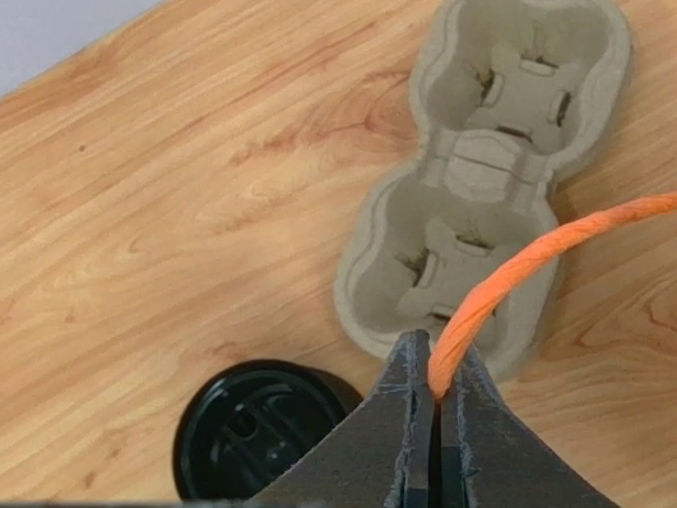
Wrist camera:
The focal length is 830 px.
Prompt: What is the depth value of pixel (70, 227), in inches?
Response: about 21.9 inches

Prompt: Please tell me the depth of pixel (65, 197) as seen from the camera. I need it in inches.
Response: about 22.1 inches

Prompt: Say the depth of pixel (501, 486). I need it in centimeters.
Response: about 7.9 centimeters

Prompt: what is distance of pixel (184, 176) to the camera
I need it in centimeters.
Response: about 53.8 centimeters

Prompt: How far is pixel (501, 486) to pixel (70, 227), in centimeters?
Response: about 51.3 centimeters

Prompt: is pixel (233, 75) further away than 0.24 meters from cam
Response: yes

